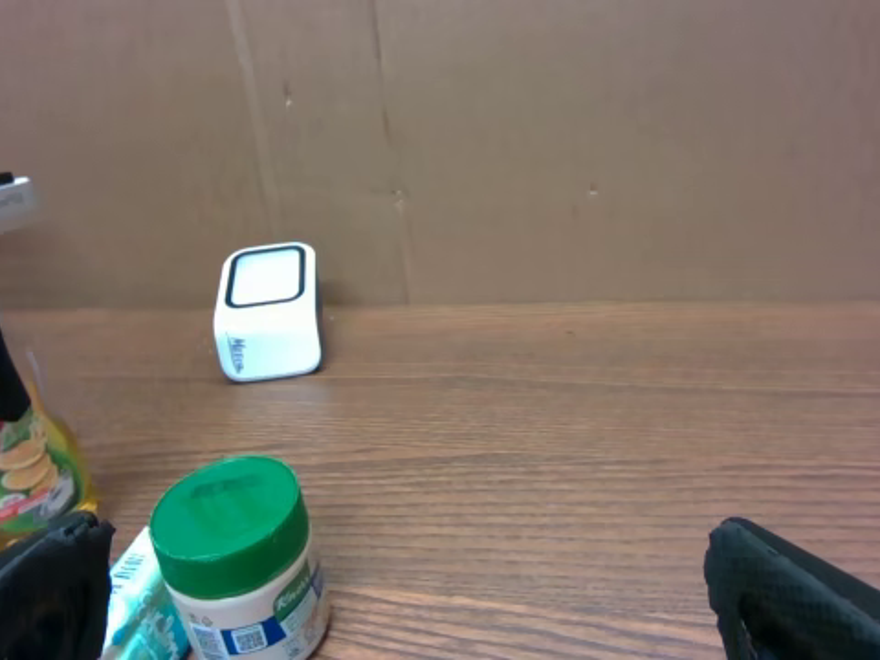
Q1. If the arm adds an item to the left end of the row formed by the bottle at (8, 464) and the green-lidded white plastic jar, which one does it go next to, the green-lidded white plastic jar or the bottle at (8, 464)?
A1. the bottle

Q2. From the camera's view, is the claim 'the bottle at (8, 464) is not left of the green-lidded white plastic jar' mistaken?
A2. yes

